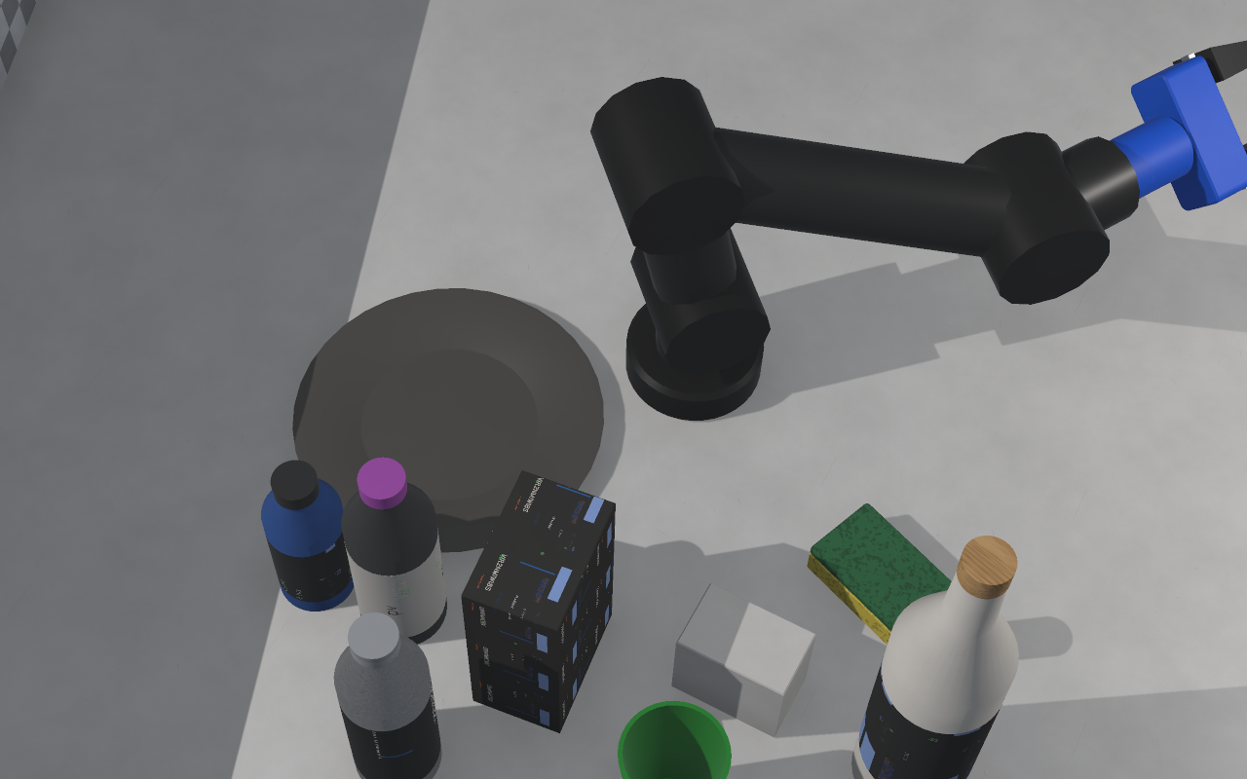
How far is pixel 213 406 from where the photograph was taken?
143.1 centimetres

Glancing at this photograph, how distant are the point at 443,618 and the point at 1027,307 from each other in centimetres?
51.6

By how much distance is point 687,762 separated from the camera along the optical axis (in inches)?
49.40

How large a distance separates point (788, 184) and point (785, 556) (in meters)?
0.291

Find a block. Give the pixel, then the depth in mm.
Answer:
[741,659], 1252 mm

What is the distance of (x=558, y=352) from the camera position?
1.447 metres

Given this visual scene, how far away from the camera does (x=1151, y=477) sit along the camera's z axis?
1.414m

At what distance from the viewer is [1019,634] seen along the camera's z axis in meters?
1.344

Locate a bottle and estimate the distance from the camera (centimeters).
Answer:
(307, 537), 125.9 centimeters

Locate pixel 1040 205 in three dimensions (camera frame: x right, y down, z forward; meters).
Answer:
(0.268, -0.118, 1.238)

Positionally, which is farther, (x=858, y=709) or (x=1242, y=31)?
(x=1242, y=31)

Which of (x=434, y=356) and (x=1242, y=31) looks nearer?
(x=434, y=356)

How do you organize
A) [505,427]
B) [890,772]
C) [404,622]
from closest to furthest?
[890,772] → [404,622] → [505,427]

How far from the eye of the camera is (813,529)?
1.386m

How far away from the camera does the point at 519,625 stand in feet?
3.859

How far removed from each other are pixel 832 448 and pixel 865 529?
0.291 ft

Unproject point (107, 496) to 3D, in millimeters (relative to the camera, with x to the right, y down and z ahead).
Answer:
(-372, 77, 1388)

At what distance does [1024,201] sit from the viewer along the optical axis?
4.078ft

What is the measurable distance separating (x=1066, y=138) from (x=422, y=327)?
1.823ft
